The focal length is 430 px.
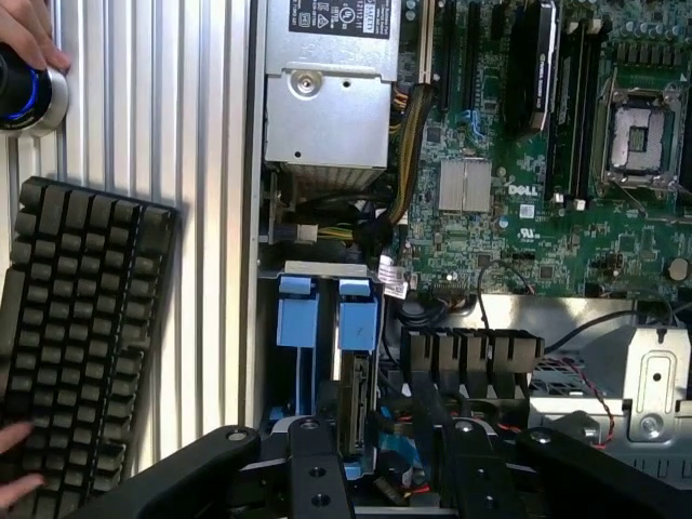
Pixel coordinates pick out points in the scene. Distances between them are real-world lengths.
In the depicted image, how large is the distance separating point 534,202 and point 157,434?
411 millimetres

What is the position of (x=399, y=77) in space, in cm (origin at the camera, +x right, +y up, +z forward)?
(4.6, 15.8, 35.8)

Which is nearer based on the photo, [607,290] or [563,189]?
[563,189]

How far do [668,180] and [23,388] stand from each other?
23.19 inches

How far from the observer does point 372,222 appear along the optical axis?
0.304 m

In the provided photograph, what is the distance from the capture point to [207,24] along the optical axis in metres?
0.370

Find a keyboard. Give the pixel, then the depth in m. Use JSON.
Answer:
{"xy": [81, 335], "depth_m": 0.351}

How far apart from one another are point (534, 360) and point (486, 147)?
0.183m

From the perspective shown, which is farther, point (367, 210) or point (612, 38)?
point (612, 38)

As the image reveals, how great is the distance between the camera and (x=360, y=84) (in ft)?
0.705

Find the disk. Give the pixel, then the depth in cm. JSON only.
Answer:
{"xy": [355, 402], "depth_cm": 24.5}

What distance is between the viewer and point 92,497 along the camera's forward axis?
36.5 centimetres

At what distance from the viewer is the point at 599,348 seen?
33.7cm

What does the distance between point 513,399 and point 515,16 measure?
1.015 feet

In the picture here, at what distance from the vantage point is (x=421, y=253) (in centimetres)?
37.4

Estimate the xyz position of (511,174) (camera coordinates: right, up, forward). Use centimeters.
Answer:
(14.6, 7.9, 37.2)

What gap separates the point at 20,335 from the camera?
1.152 ft

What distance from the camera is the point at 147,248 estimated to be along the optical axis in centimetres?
35.8

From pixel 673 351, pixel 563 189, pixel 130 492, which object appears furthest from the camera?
pixel 563 189
